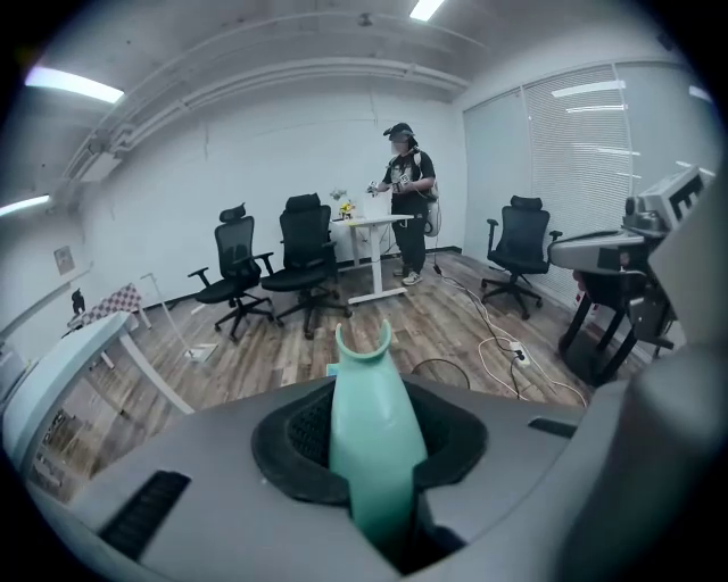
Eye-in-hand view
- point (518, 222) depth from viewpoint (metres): 1.36
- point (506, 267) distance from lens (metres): 1.18
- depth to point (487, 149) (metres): 1.61
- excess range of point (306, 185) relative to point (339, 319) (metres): 0.61
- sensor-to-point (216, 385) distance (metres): 0.85
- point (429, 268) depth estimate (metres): 2.22
